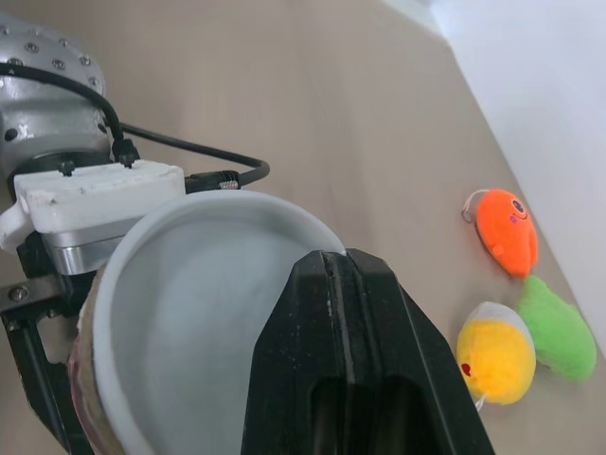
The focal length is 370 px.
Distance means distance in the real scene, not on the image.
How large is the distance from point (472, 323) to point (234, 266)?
279 millimetres

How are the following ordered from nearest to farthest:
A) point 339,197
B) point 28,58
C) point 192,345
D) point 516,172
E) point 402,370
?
point 402,370, point 192,345, point 28,58, point 339,197, point 516,172

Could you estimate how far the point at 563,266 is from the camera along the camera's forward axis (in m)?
0.499

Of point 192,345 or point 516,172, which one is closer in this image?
point 192,345

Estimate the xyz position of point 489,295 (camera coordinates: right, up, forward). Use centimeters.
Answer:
(19.1, -6.9, 38.3)

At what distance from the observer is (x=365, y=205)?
35.3cm

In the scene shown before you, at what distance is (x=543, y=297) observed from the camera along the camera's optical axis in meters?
0.379

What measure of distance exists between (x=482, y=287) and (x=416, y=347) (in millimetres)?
366

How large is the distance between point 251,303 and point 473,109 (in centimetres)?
63.7

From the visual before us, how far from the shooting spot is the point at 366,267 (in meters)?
0.080

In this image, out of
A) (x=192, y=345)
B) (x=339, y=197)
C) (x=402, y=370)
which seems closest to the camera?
(x=402, y=370)

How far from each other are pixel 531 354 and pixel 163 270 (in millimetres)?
313

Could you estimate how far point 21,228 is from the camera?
6.06 inches

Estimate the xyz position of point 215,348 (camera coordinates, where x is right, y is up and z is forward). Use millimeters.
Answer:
(-23, -31, 98)

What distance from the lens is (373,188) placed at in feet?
1.222

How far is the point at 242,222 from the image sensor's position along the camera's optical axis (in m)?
0.104

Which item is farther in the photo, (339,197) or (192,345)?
(339,197)

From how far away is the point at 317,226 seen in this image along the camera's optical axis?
0.348ft

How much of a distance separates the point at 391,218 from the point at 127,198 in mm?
283

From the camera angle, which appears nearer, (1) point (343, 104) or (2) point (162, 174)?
(2) point (162, 174)

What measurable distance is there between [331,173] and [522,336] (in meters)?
0.212

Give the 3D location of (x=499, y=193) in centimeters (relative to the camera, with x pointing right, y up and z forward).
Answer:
(22.6, 4.0, 42.9)

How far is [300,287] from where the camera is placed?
0.236 feet
